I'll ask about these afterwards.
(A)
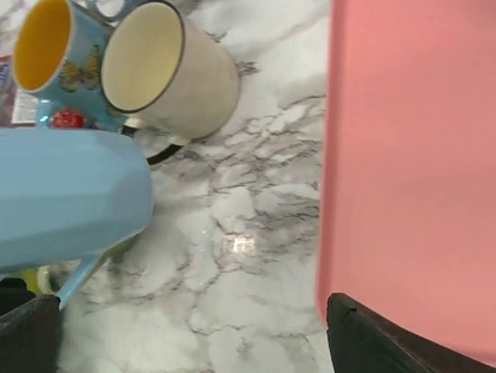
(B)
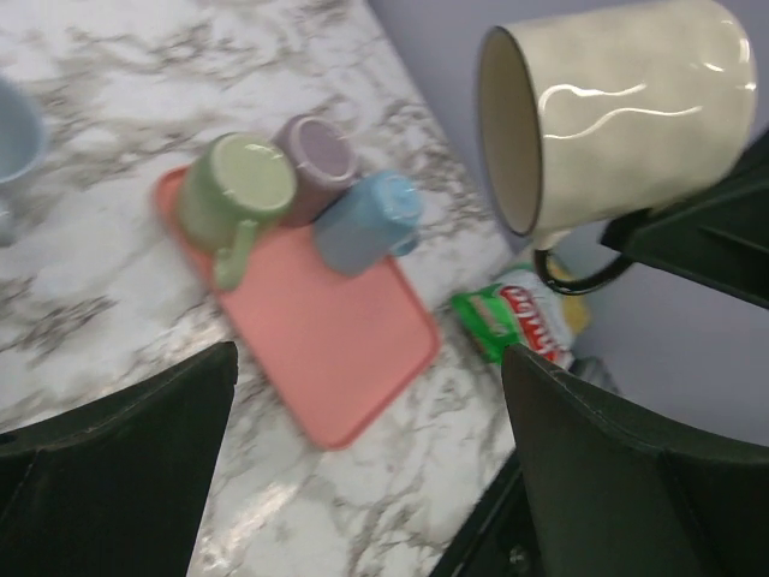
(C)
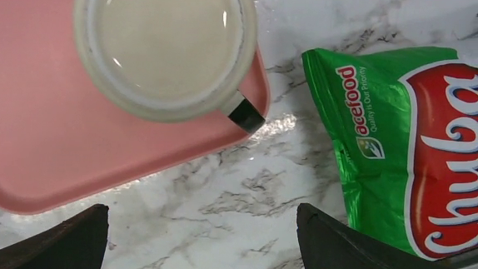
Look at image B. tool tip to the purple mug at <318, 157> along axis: 11.9 inches.
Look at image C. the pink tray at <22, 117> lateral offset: 5.1 inches left.
